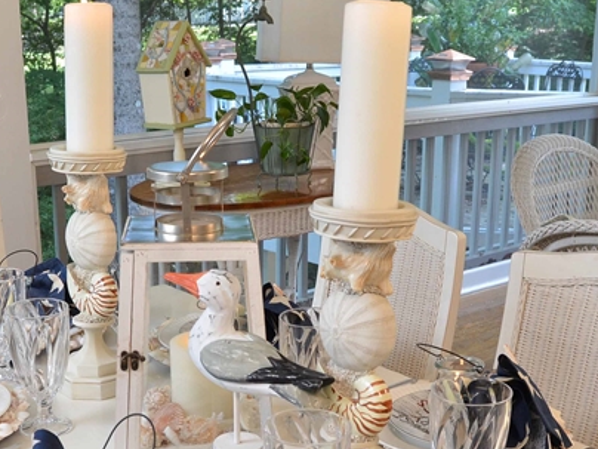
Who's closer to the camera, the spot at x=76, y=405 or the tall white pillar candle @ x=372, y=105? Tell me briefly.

The tall white pillar candle @ x=372, y=105 is the nearer one.

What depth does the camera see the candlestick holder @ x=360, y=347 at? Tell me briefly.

About 1.67 m from the camera.

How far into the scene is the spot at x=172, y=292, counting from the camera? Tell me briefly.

Estimated at 1.85 m.

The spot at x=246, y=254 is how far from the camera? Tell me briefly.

Looks like 1.84 m.

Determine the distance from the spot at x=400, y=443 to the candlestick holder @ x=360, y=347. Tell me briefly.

Straight line: 0.26 m.

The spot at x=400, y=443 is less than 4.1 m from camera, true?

yes

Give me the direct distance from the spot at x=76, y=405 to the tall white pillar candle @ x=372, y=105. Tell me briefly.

Around 0.72 m, point to point.

